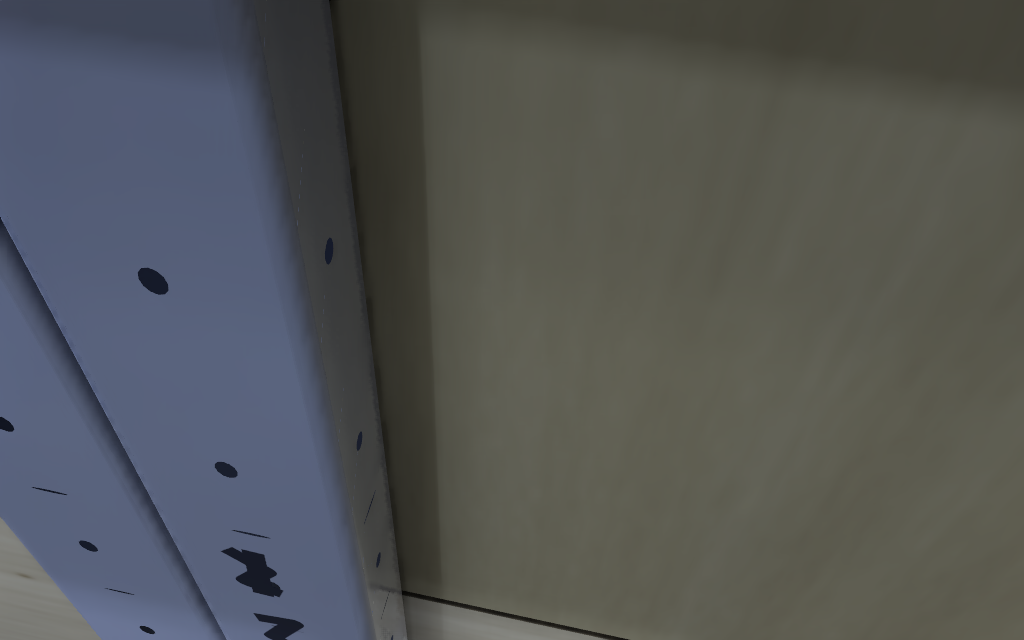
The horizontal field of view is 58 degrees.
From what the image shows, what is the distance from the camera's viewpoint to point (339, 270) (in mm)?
136

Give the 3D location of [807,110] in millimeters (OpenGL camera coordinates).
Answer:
(37, 26, -114)

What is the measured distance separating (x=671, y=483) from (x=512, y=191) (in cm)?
8.0

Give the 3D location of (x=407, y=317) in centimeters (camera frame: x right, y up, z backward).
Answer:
(-1.8, 0.0, -16.2)

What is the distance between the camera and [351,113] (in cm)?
12.9

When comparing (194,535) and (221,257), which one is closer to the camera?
(221,257)

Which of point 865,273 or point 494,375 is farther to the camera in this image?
point 494,375

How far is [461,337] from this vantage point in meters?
0.163

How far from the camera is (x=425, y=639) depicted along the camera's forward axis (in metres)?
0.280

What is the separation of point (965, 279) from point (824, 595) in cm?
10.5

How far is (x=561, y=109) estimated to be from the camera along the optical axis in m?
0.121

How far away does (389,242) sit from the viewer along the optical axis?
14.8 centimetres

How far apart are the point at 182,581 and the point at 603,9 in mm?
166

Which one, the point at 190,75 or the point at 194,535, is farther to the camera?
the point at 194,535

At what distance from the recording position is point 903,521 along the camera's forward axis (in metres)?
0.179

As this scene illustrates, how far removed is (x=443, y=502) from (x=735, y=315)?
9.4cm

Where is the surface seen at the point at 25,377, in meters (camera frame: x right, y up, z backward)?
(-0.080, -0.009, -0.152)

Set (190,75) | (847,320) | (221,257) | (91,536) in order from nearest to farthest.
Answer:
1. (190,75)
2. (221,257)
3. (847,320)
4. (91,536)

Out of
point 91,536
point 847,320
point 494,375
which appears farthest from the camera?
point 91,536

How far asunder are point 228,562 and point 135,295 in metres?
0.088

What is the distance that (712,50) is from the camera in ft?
0.361

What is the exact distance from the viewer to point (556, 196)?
0.133 meters

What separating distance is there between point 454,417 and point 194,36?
10.5cm
